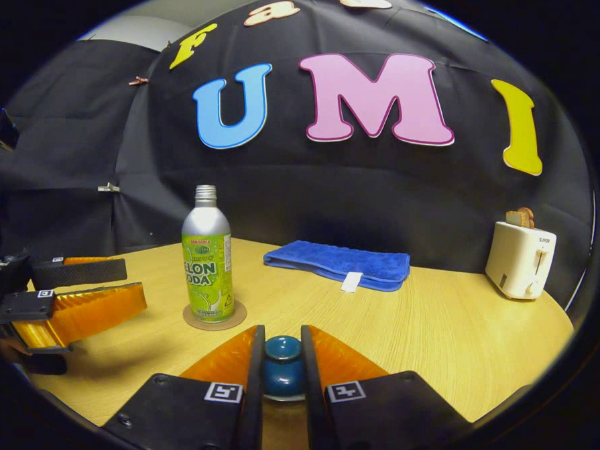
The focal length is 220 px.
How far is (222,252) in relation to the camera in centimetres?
24.1

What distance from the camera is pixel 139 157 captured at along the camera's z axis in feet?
2.576

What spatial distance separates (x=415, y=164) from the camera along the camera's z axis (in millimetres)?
453

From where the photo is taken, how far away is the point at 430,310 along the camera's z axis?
0.968 feet

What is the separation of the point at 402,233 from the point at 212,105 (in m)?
0.810

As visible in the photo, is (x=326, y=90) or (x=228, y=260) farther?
(x=326, y=90)

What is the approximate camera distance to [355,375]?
0.225ft

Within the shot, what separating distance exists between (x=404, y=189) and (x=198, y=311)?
52.0 cm

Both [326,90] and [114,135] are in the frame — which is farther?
[114,135]

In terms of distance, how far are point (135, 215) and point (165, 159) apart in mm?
343

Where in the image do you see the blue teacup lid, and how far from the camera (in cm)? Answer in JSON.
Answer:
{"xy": [283, 366], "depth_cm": 9.3}

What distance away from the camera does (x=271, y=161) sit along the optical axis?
63.0cm

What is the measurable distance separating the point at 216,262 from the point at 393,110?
0.532m

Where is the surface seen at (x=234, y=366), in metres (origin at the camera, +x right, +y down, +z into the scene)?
(-0.029, 0.074, 0.076)

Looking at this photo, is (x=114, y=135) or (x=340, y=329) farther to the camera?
(x=114, y=135)

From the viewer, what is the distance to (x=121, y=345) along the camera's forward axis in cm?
14.9

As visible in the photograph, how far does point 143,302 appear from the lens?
0.404ft

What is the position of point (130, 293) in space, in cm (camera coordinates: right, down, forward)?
(-12.2, 5.5, 11.2)
